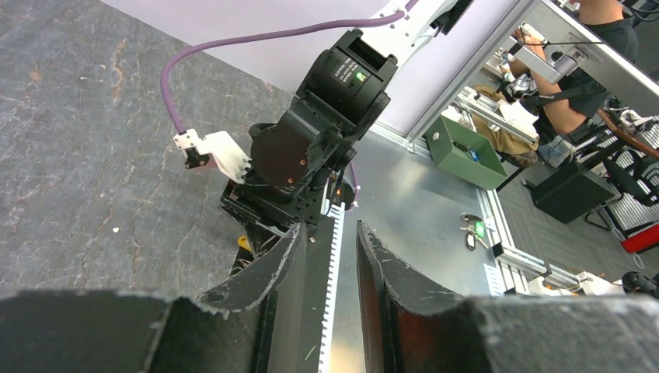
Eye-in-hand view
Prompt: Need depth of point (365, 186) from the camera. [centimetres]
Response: 69.6 centimetres.

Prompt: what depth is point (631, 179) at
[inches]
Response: 125.1 inches.

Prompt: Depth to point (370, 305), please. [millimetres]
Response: 90 millimetres.

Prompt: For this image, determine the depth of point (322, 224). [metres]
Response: 0.574 metres.

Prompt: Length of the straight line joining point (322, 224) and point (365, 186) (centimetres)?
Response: 16.3 centimetres.

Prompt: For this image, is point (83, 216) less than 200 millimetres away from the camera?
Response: No.

